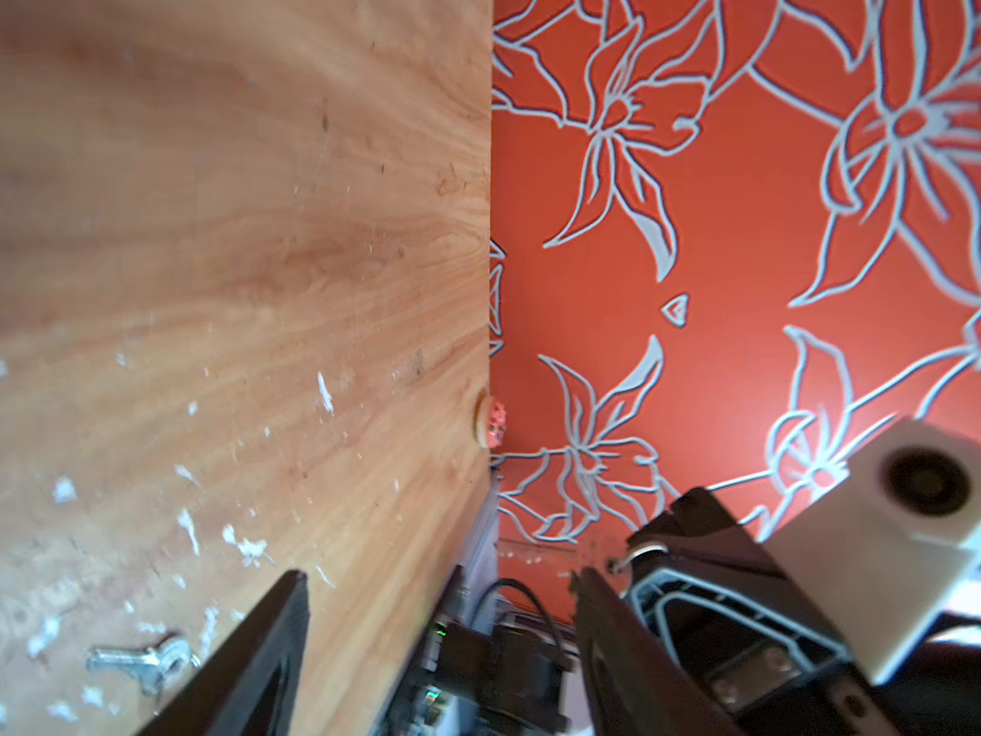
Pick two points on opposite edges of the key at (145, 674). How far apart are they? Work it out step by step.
Actual size ≈ 2.1 cm
Edges: (141, 649), (149, 696)
Apparent size = √((149 - 141)² + (696 - 649)²) = 48 px
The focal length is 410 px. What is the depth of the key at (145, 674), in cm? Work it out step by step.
Depth = focal length · actual size / apparent size = 410 · 2.1 / 48 = 17.9 cm
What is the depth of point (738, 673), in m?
0.148
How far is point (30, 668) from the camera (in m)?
0.136
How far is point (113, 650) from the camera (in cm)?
15.9
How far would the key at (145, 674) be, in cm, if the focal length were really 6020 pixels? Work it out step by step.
Depth = focal length · actual size / apparent size = 6020 · 2.1 / 48 = 263.4 cm
